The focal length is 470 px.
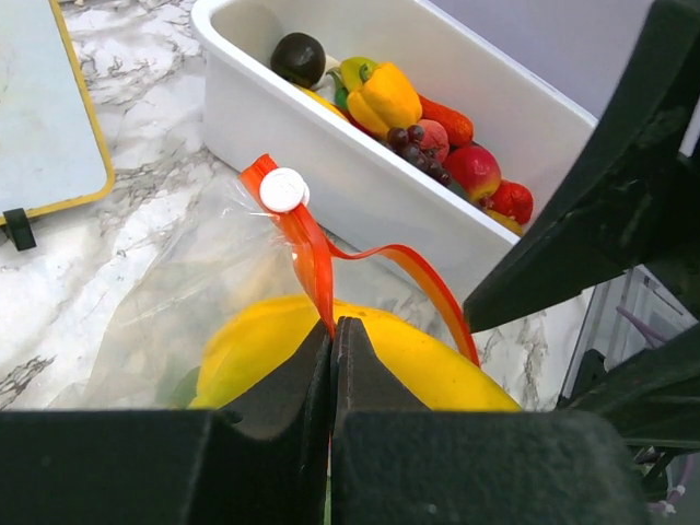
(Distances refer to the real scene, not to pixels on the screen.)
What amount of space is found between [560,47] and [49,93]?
56.4 cm

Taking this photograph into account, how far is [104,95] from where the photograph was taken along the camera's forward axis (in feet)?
1.631

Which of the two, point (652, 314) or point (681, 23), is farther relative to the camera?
point (652, 314)

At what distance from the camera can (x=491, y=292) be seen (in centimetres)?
17.3

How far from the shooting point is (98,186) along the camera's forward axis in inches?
15.67

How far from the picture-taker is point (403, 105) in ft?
1.813

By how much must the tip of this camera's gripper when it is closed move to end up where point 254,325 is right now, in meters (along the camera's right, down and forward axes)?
(-0.038, 0.007, 0.061)

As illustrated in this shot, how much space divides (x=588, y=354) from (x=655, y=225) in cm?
45.2

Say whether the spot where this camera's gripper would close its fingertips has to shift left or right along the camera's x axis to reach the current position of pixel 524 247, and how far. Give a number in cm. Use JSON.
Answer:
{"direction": "right", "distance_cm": 6.6}

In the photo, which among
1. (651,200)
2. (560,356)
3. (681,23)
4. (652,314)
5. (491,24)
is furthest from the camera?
(652,314)

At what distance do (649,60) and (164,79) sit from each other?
0.524 meters

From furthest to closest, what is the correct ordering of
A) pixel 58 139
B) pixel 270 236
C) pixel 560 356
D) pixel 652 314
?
1. pixel 652 314
2. pixel 560 356
3. pixel 270 236
4. pixel 58 139

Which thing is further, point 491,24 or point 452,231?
point 491,24

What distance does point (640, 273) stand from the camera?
2.318 ft

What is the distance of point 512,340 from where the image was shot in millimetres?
531

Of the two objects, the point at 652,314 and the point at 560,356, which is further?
the point at 652,314

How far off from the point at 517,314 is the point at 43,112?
14.75 inches

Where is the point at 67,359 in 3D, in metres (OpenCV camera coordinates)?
(-0.206, 0.071, 0.347)

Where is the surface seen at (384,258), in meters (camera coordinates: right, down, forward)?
(0.037, -0.004, 0.503)

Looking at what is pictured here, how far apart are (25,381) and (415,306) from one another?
343 mm

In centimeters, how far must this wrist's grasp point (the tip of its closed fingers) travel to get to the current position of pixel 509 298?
7.0

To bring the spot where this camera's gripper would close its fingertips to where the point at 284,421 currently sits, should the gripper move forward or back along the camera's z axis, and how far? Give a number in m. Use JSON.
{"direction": "back", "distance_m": 0.079}

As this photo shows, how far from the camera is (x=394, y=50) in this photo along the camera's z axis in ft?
2.032

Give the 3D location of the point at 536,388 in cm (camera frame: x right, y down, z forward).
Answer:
(20.2, 13.7, 50.5)

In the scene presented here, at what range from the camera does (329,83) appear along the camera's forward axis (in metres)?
0.631

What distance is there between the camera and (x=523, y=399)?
490 millimetres

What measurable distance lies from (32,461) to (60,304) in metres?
0.391
